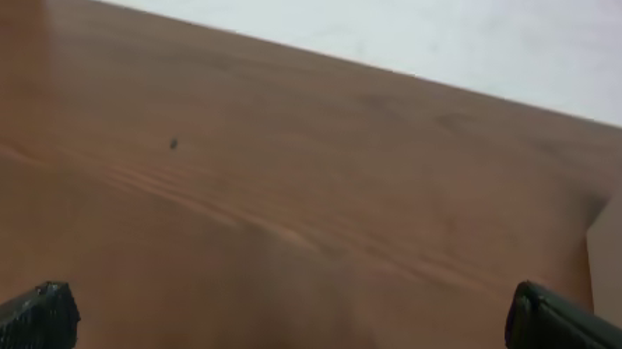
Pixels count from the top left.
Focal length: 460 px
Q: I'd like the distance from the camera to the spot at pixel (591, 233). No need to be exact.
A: 39 centimetres
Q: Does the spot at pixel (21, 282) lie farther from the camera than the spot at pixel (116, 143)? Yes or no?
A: no
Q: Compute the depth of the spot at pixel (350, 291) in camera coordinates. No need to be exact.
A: 31 centimetres
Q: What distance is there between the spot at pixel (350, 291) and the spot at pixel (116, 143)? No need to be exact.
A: 24 centimetres
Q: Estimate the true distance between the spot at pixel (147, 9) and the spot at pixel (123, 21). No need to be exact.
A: 5 centimetres
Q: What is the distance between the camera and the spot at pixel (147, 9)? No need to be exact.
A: 64 centimetres
